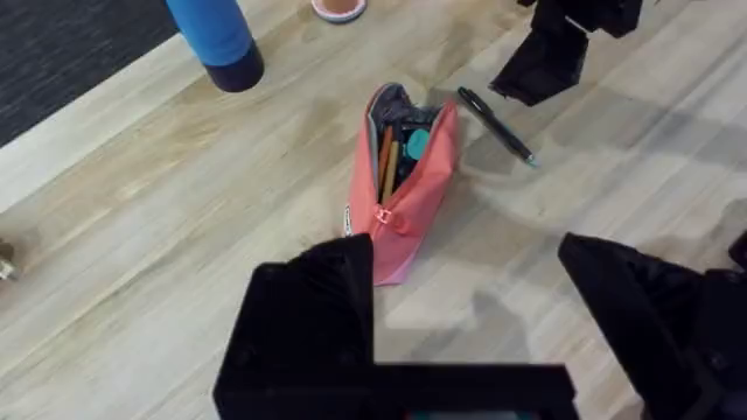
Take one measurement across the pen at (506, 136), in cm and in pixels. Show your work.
Physical size ≈ 14.1 cm
Opposite edges: (459, 87), (535, 166)
Size in pixels = √((535 - 459)² + (166 - 87)²) = 110 px
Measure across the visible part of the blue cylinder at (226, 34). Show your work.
Physical size ≈ 6.9 cm
Opposite edges: (194, 51), (246, 25)
Size in pixels = √((246 - 194)² + (51 - 25)²) = 58 px
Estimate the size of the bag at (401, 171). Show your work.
Physical size ≈ 22.0 cm
Opposite edges: (378, 284), (415, 107)
Size in pixels = √((415 - 378)² + (284 - 107)²) = 181 px
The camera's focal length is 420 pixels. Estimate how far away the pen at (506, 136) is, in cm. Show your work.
Depth = focal length × physical size / size in pixels = 420 × 14.1 / 110 = 53.8 cm
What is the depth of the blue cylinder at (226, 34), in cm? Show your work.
Depth = focal length × physical size / size in pixels = 420 × 6.9 / 58 = 50.0 cm
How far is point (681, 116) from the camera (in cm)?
54.2
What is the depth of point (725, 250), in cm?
48.8
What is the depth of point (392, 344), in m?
0.467
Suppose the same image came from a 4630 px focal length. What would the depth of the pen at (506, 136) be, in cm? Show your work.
Depth = focal length × physical size / size in pixels = 4630 × 14.1 / 110 = 593.5 cm
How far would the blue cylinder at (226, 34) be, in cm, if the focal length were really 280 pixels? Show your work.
Depth = focal length × physical size / size in pixels = 280 × 6.9 / 58 = 33.3 cm
